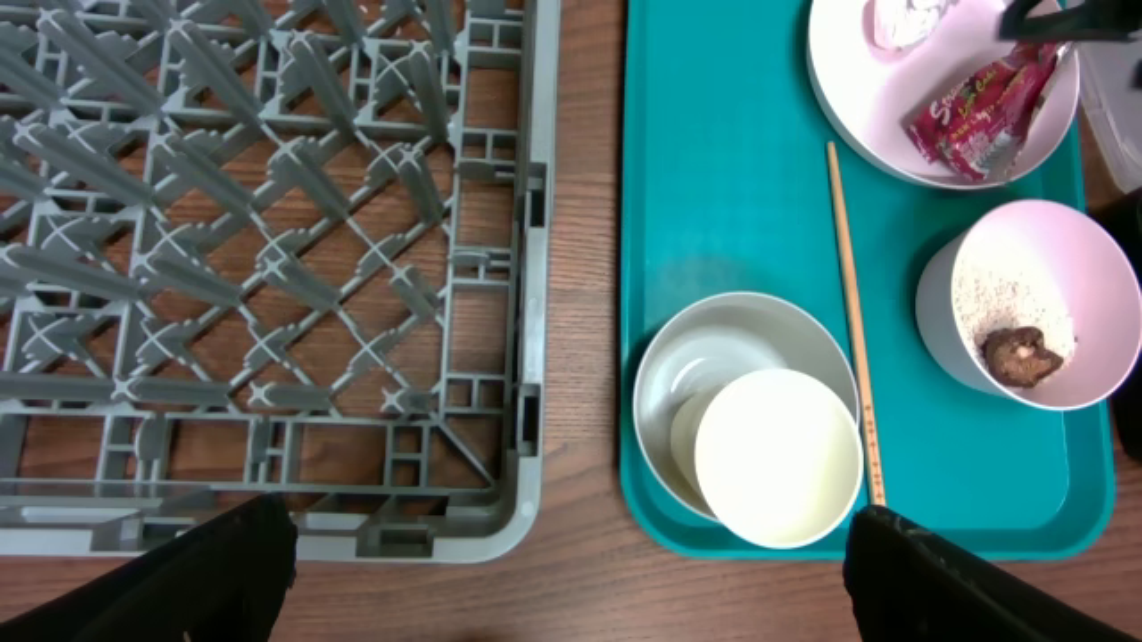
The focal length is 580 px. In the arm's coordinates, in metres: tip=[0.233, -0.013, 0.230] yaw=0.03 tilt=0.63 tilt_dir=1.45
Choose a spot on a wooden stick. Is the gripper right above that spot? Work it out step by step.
Wooden stick: pixel (875, 469)
Where the gripper would land: (531, 463)
Gap right in the picture ≈ 0.208 m
Gap up in the picture ≈ -0.012 m
Picture right, in the arm's axes = (cos(yaw), sin(yaw)) = (cos(0.03), sin(0.03)) = (1.000, 0.030)
Picture up, in the arm's axes = (-sin(yaw), cos(yaw)) = (-0.030, 1.000)
Move = gap right × picture right + gap up × picture up = 0.208 × (1.000, 0.030) + (-0.012) × (-0.030, 1.000) = (0.208, -0.006) m
New position = tip + move = (0.233, -0.013) + (0.208, -0.006) = (0.441, -0.019) m
Distance to move = √(0.208² + (-0.006)²) = 0.208 m
Lined up (within 0.02 m)? 0.208 ≥ 0.02, so no
